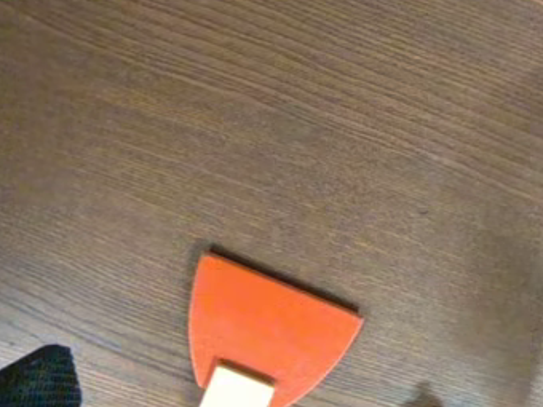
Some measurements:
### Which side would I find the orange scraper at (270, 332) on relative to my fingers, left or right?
left

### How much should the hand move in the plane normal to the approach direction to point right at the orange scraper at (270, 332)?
left 3.2 cm, then down 13.0 cm

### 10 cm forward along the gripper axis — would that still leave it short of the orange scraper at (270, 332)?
yes

